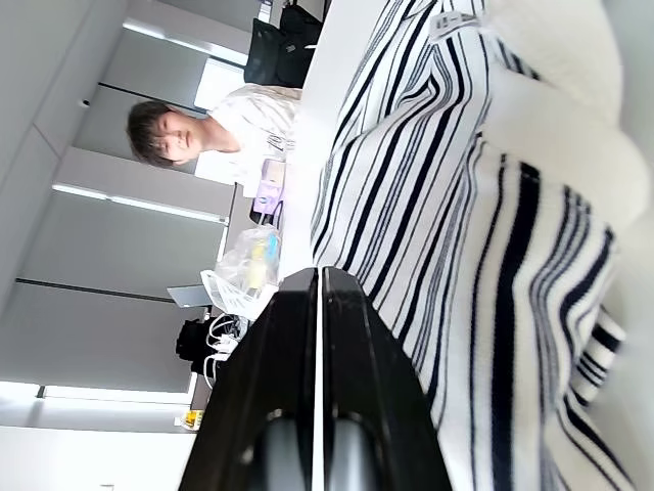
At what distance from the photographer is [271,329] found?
64mm

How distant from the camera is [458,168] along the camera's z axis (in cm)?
12.6

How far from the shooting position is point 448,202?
126 millimetres

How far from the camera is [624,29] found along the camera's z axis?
0.308 ft

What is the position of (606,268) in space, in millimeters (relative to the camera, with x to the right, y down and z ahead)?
(77, 2, 86)

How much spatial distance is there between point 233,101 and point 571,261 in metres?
1.07

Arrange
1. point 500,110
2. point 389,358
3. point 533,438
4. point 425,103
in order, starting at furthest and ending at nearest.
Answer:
1. point 425,103
2. point 500,110
3. point 533,438
4. point 389,358

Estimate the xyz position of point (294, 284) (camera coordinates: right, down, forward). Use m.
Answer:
(-0.009, 0.006, 0.082)

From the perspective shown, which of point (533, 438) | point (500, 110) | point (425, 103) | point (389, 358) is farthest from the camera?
point (425, 103)

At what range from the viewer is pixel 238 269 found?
2.129ft

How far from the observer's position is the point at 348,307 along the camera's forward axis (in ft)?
0.23

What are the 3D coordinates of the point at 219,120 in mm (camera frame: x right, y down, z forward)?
(-356, -458, 997)

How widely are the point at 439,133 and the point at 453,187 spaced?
27 millimetres

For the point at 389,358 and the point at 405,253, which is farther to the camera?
the point at 405,253

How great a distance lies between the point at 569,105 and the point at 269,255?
58.6 centimetres

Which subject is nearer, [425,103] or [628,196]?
[628,196]

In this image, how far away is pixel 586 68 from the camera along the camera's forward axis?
9.7cm

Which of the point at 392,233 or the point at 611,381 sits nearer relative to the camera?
the point at 611,381

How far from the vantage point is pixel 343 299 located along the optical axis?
73 millimetres

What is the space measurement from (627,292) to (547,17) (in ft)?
0.32

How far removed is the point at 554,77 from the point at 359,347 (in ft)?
0.37

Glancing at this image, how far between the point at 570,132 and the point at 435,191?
0.158 ft

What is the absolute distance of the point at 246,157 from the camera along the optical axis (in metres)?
1.06
